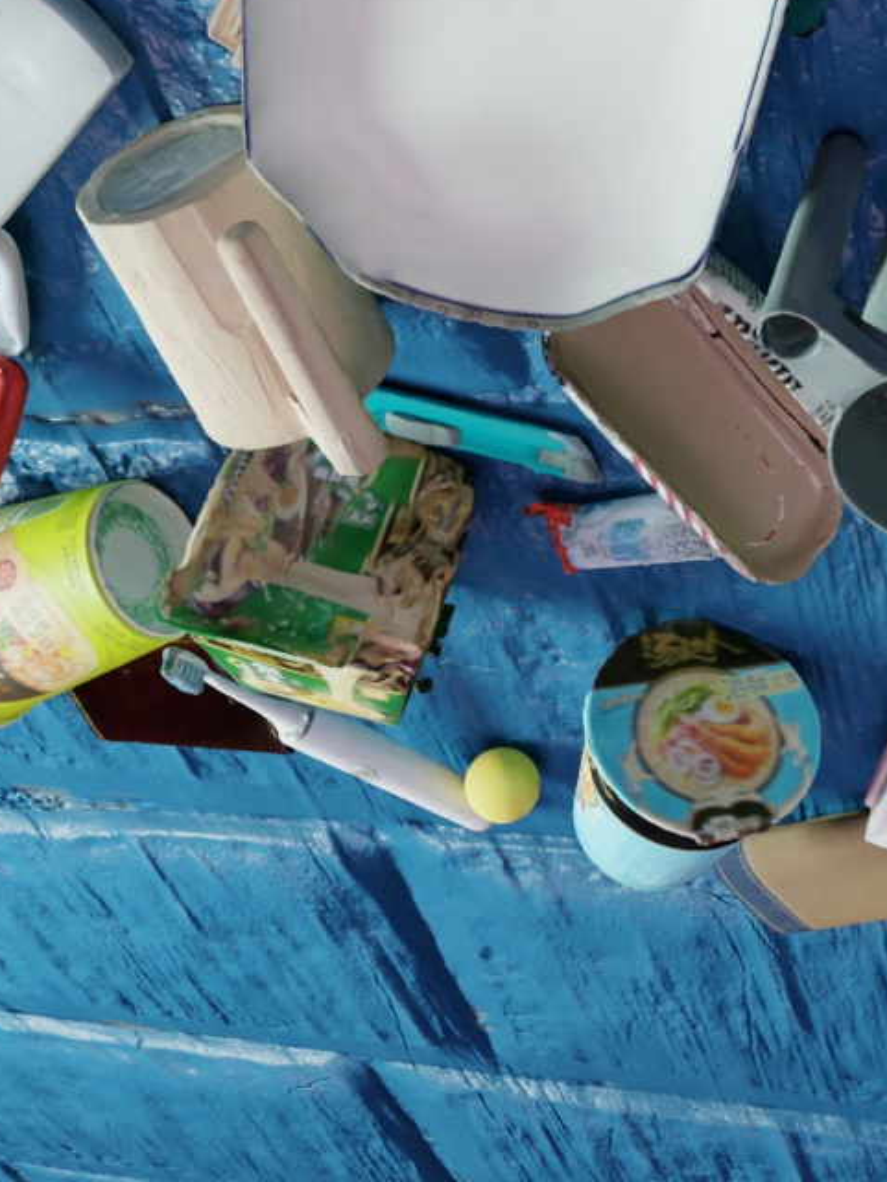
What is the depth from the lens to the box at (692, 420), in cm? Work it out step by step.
Opposite edges: (650, 301), (786, 583)
Physical size parallel to the image plane ≈ 11.8 cm
Apparent size = sqrt((786 - 650)^2 + (583 - 301)^2) = 313 px
Focal length ≈ 1690 px
Distance from the camera = focal length * physical size / apparent size = 1690 * 11.8 / 313 = 63.7 cm
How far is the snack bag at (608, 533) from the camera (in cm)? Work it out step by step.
Opposite edges: (525, 510), (715, 557)
Physical size parallel to the image plane ≈ 8.5 cm
Apparent size = sqrt((715 - 525)^2 + (557 - 510)^2) = 196 px
Distance from the camera = focal length * physical size / apparent size = 1690 * 8.5 / 196 = 73.3 cm
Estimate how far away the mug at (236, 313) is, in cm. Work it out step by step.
Opposite edges: (157, 126), (363, 475)
Physical size parallel to the image plane ≈ 15.0 cm
Apparent size = sqrt((363 - 157)^2 + (475 - 126)^2) = 405 px
Distance from the camera = focal length * physical size / apparent size = 1690 * 15.0 / 405 = 62.6 cm
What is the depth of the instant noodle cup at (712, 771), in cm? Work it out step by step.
Opposite edges: (678, 619), (678, 886)
Physical size parallel to the image plane ≈ 12.9 cm
Apparent size = 886 - 619 = 267 px
Distance from the camera = focal length * physical size / apparent size = 1690 * 12.9 / 267 = 81.7 cm
